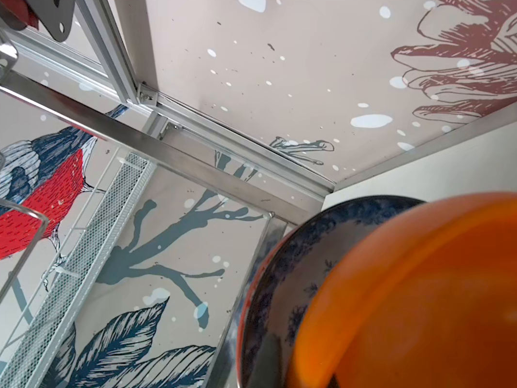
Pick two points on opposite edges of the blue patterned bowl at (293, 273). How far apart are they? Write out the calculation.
True span: about 8.6 cm
Opposite edges: (236, 363), (371, 196)
Span in the image = sqrt((371 - 236)^2 + (363 - 196)^2) = 215 px
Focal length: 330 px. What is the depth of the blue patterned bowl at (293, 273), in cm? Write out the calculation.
Distance = focal length * true span / span in the image = 330 * 8.6 / 215 = 13.2 cm
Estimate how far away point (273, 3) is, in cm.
32.8
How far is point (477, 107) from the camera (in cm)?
32.5
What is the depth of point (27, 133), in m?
0.583
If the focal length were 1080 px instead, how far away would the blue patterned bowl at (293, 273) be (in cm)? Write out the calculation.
Distance = focal length * true span / span in the image = 1080 * 8.6 / 215 = 43.2 cm
